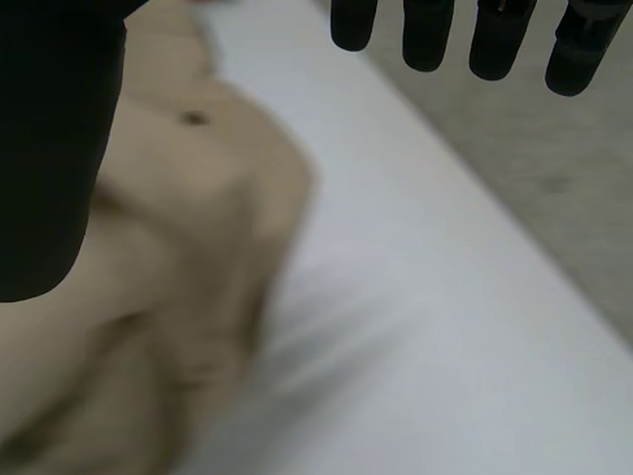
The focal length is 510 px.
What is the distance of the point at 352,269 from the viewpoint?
0.410 meters

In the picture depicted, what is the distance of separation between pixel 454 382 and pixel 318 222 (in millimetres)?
167

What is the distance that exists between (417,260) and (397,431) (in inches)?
7.38

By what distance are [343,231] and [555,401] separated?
24.9 centimetres

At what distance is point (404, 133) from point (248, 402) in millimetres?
472

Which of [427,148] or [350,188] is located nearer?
[350,188]

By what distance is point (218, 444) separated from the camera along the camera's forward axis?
25.6 cm

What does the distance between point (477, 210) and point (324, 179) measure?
253 millimetres

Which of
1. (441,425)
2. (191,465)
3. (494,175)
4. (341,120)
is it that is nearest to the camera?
(191,465)

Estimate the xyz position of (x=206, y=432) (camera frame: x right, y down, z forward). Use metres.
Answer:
(-0.055, 0.098, 0.255)

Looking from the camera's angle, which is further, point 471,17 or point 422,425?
point 471,17

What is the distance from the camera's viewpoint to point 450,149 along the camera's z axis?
2.374 ft

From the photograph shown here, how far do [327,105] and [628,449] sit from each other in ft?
1.532

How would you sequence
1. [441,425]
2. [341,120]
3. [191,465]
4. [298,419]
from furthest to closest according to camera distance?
[341,120] → [441,425] → [298,419] → [191,465]

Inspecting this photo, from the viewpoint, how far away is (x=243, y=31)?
588 mm

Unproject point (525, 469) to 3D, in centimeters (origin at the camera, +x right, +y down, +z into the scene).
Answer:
(15.6, 17.3, 37.0)

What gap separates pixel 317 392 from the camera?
1.022 feet

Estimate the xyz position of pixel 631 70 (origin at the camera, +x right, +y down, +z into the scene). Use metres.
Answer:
(0.358, -0.190, 0.572)

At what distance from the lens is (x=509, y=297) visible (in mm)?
532

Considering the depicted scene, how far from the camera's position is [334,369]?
332 millimetres

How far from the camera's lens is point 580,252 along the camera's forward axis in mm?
643

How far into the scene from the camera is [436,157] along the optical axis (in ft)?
2.226

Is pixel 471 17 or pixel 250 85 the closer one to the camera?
pixel 250 85
